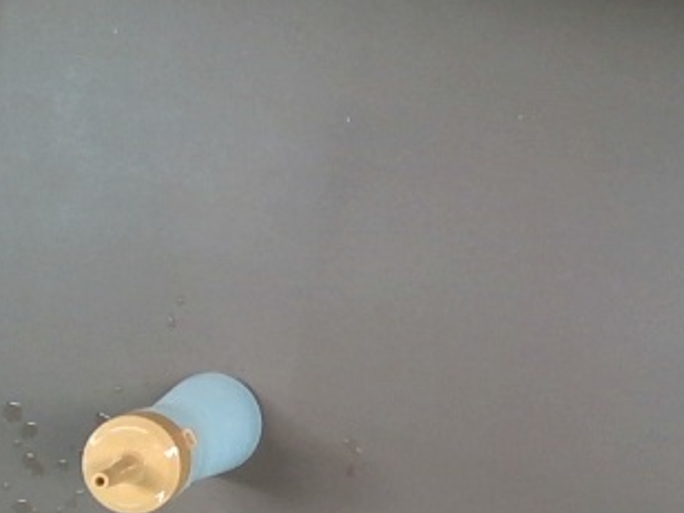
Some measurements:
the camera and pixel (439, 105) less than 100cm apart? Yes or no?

Yes

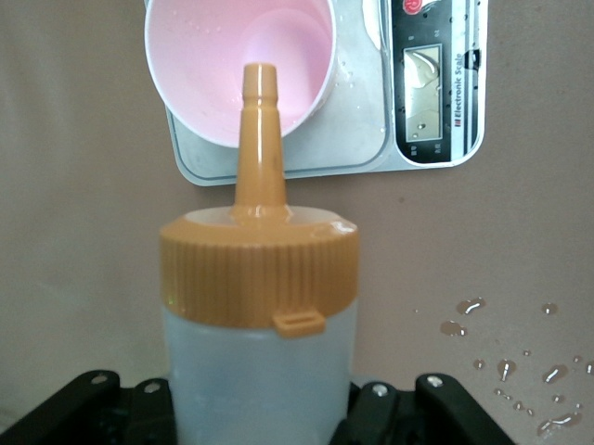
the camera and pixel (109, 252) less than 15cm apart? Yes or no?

No

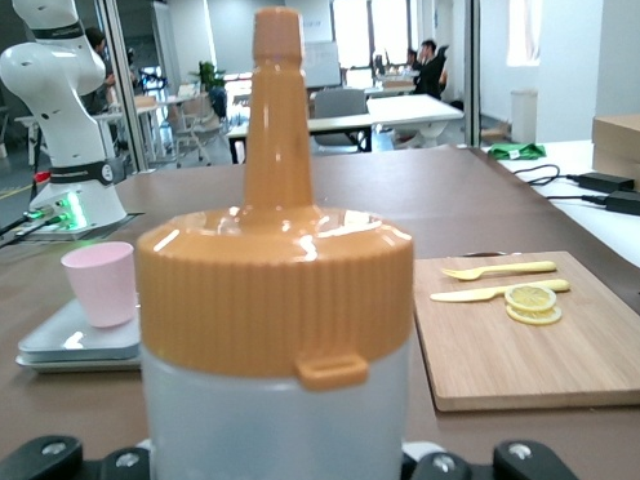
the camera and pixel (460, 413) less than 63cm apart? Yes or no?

Yes

